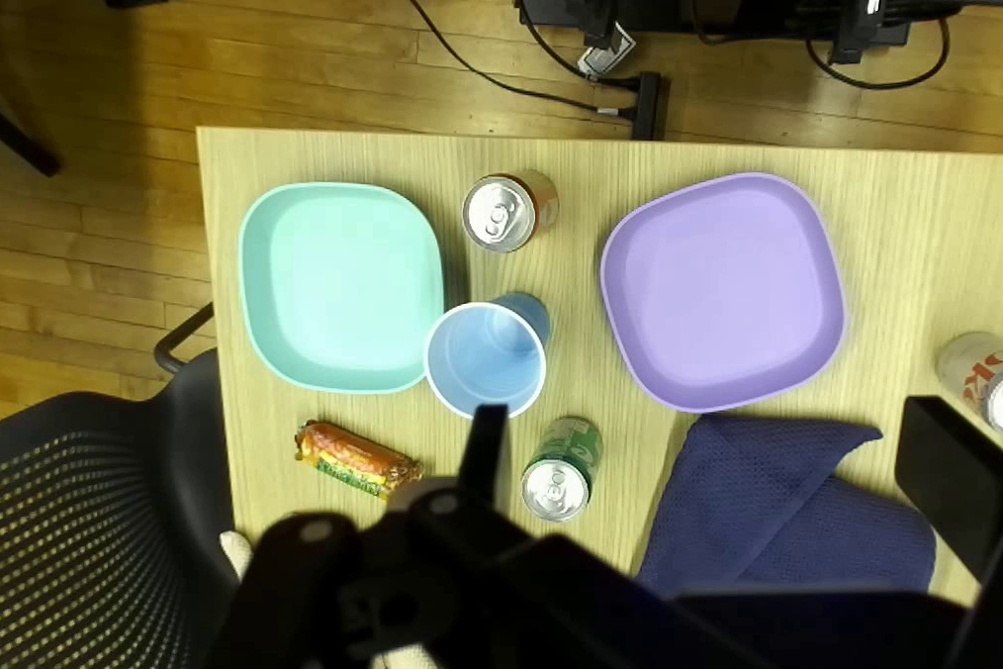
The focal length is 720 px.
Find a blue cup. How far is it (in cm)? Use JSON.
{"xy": [486, 339], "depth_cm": 60.7}
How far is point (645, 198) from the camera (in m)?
0.600
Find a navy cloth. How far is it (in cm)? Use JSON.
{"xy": [767, 523], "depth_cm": 61.4}
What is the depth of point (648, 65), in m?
1.250
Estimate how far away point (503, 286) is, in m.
0.639
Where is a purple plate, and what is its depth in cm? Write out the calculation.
Pixel: (723, 295)
Endpoints: (613, 330), (834, 256)
Size in pixels = √((834 − 613)² + (330 − 256)²) = 233 px
True size ≈ 18.4 cm
Distance from the camera = focal length × true size ÷ size in pixels = 720 × 18.4 ÷ 233 = 56.9 cm
